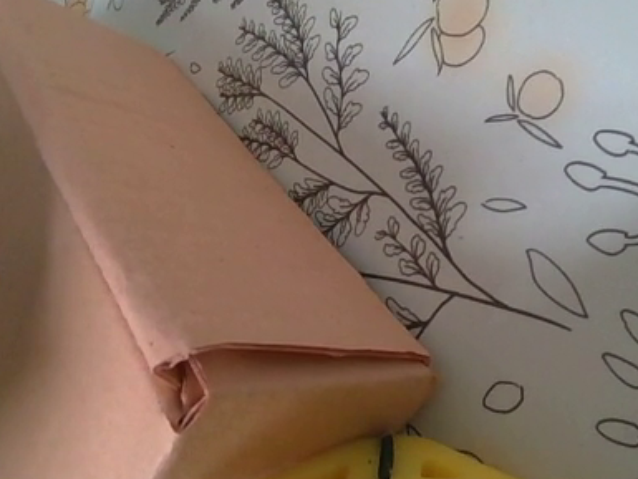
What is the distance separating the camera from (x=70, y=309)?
0.079 m

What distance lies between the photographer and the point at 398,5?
105mm

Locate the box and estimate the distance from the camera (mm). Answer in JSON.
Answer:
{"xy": [85, 242], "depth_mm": 78}

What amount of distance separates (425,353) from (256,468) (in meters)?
0.029

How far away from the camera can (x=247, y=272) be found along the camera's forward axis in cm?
8.4

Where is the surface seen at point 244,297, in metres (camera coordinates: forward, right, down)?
(0.078, -0.009, 0.007)

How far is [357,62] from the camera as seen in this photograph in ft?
0.364

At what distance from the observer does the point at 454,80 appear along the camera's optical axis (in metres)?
0.096

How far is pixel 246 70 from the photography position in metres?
0.132

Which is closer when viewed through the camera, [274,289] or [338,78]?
[274,289]

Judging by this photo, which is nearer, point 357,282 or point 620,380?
point 620,380

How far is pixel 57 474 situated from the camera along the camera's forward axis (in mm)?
80

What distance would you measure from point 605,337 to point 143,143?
0.234ft

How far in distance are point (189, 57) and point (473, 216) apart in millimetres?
84

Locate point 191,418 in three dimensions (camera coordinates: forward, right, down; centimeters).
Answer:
(6.6, -1.3, 1.8)

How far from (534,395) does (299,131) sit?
6.3 centimetres

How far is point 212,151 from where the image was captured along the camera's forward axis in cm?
11.4
